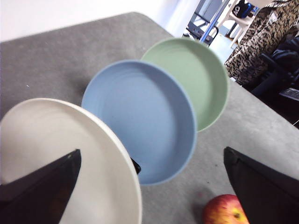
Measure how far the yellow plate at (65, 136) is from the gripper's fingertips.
0.159 m.
